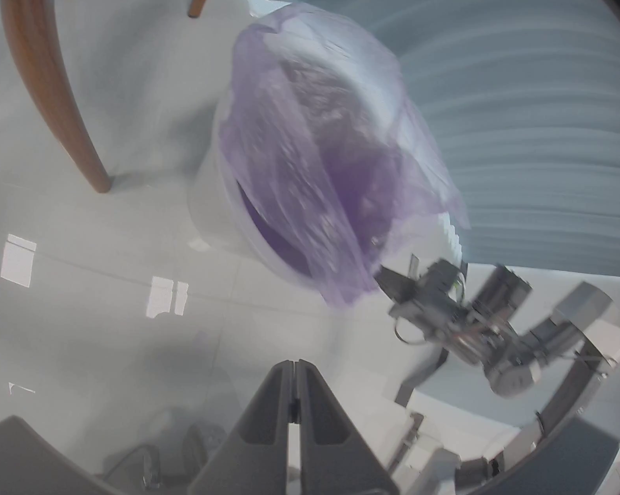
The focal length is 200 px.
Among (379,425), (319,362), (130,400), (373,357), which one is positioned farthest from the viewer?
(379,425)

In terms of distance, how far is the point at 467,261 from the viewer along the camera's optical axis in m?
1.91

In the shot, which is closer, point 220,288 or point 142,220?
point 142,220

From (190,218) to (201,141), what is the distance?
0.473ft

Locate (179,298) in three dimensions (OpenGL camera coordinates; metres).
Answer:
(-0.214, -0.083, -0.289)

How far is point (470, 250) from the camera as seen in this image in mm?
1642

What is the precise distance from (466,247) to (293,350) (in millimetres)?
1883

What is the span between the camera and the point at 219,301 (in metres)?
0.34

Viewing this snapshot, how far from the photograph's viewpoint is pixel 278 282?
434mm

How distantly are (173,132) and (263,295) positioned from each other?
353 millimetres

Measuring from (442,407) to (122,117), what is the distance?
1644 mm

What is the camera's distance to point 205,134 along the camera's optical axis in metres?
0.32

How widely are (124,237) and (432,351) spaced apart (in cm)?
201.3

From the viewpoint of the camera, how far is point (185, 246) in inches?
11.84

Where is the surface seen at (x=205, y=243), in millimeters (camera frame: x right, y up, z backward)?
(-180, 9, -326)

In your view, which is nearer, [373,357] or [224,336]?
[224,336]

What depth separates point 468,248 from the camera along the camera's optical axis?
5.339 ft

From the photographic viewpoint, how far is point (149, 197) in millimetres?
260

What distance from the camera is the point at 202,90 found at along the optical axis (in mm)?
304

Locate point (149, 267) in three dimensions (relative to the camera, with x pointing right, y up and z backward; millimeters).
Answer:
(-248, -29, -258)

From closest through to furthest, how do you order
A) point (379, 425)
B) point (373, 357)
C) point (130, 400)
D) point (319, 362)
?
point (130, 400)
point (319, 362)
point (373, 357)
point (379, 425)

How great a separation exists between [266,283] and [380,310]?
0.53 metres

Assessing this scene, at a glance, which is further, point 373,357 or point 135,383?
point 373,357
